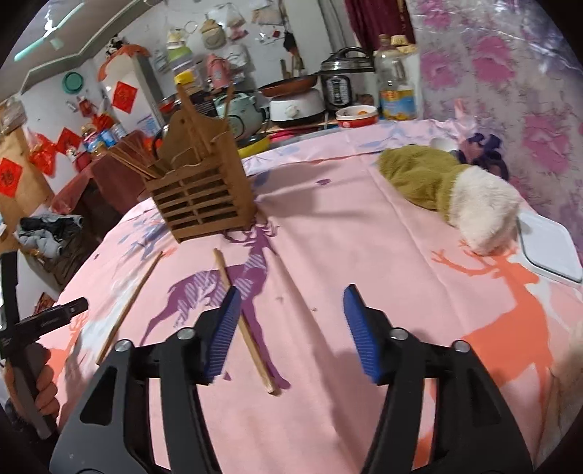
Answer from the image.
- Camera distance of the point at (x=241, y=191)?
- 0.31 m
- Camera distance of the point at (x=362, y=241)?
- 0.23 m
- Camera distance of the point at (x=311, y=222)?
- 0.28 m
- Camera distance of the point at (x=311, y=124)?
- 0.80 m
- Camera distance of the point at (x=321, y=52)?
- 1.59 m
